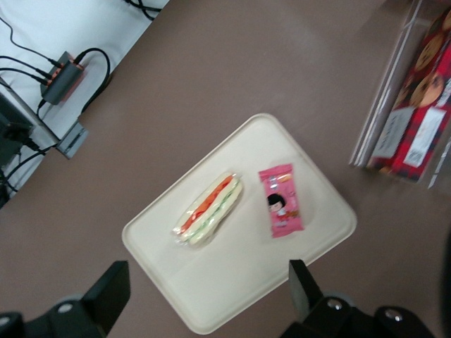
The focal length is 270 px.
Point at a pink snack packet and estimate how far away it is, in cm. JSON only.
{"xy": [281, 201], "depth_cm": 45.2}
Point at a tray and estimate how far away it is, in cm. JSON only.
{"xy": [232, 282], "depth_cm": 51.3}
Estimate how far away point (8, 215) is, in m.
0.596
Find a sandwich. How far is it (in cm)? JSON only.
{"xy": [209, 208], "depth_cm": 49.7}
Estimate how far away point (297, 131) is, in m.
0.477
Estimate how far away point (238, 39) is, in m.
0.484
